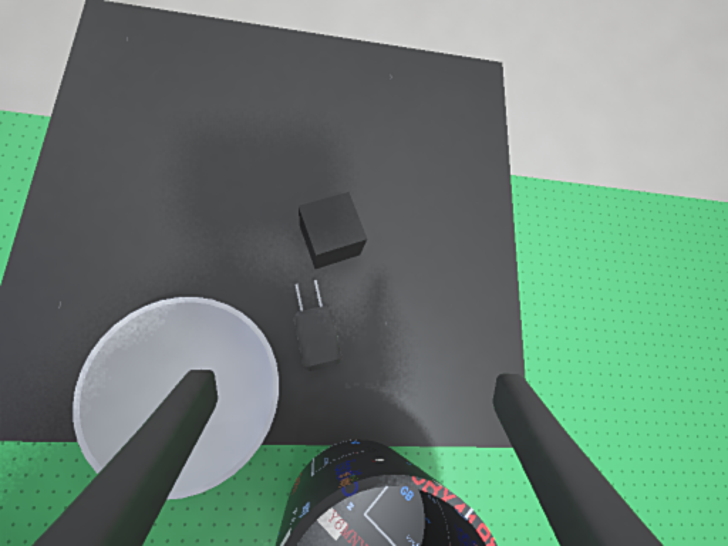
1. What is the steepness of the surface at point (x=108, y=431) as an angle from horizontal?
58°.
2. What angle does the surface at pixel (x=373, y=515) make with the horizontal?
0°.
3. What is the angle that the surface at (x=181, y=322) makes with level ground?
51°.
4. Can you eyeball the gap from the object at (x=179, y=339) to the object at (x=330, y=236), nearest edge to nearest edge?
0.05 m.
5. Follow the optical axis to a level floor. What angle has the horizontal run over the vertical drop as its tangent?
17°.
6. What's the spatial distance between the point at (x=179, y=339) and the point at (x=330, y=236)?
0.11 m.
